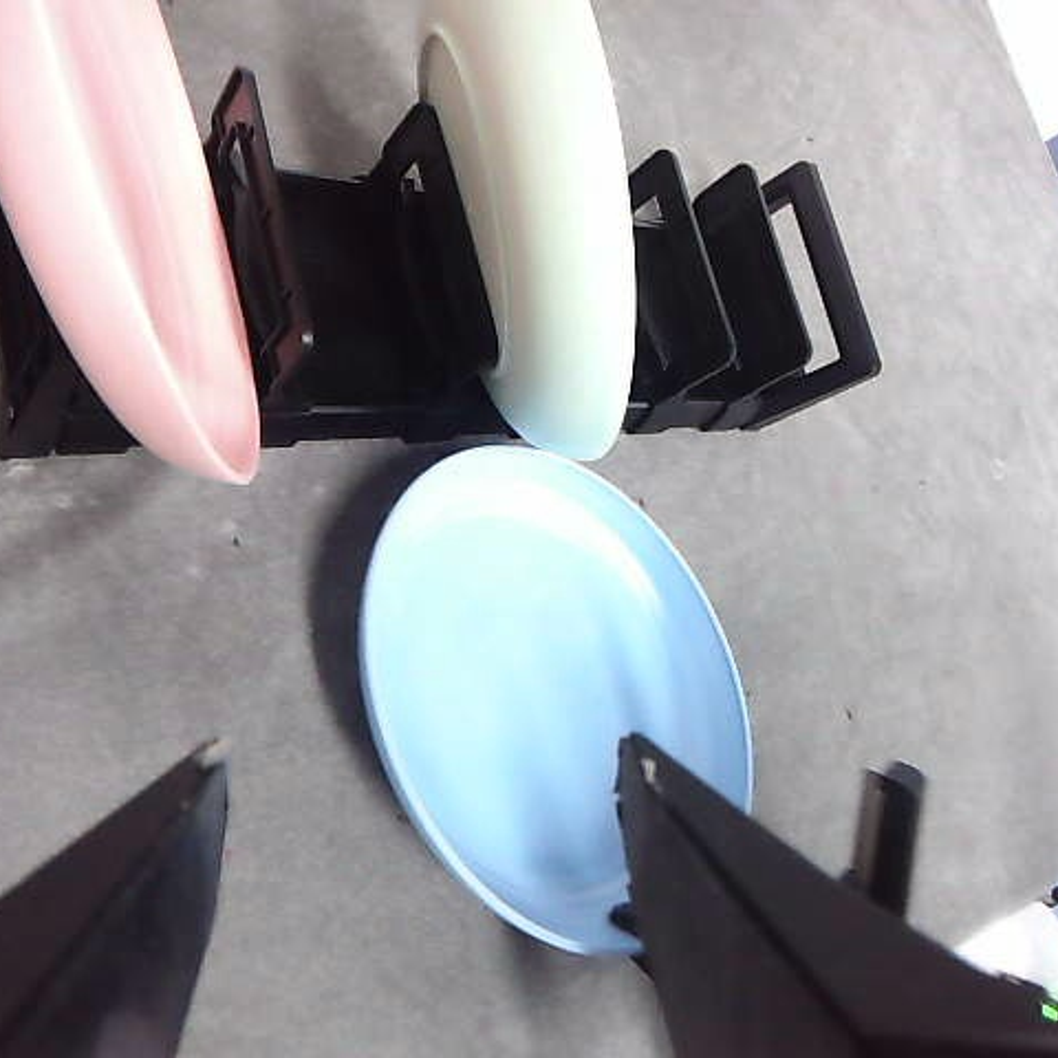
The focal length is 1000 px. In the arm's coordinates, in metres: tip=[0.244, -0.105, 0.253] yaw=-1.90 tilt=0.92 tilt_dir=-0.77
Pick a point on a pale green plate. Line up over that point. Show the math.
Pale green plate: at (541, 210)
Going straight down, the gripper lands at: (55, 917)
Offset right in the image ≈ 0.076 m
Offset up in the image ≈ 0.182 m
Image right, in the arm's axes = (cos(yaw), sin(yaw)) = (cos(-1.90), sin(-1.90)) = (-0.323, -0.946)
Image up, in the arm's axes = (-sin(yaw), cos(yaw)) = (0.946, -0.323)
Move = offset right × image right + offset up × image up = 0.076 × (-0.323, -0.946) + 0.182 × (0.946, -0.323) = (0.148, -0.131) m
Goal = tip + move = (0.244, -0.105) + (0.148, -0.131) = (0.392, -0.236) m
Length of the move = √(0.148² + (-0.131)²) = 0.198 m
Lined up to begin with (within 0.02 m)? 0.198 ≥ 0.02, so no
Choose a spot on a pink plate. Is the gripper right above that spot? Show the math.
Pink plate: at (102, 221)
Going straight down, the gripper lands at: (55, 917)
Offset right in the image ≈ -0.040 m (measured in the arm's xy plane; from this camera angle, the point appears right of the landing spot)
Offset up in the image ≈ 0.125 m
Image right, in the arm's axes = (cos(yaw), sin(yaw)) = (cos(-1.90), sin(-1.90)) = (-0.323, -0.946)
Image up, in the arm's axes = (-sin(yaw), cos(yaw)) = (0.946, -0.323)
Move = offset right × image right + offset up × image up = -0.040 × (-0.323, -0.946) + 0.125 × (0.946, -0.323) = (0.131, -0.003) m
Goal = tip + move = (0.244, -0.105) + (0.131, -0.003) = (0.375, -0.108) m
Length of the move = √(0.131² + (-0.003)²) = 0.131 m
Lined up (within 0.02 m)? 0.131 ≥ 0.02, so no
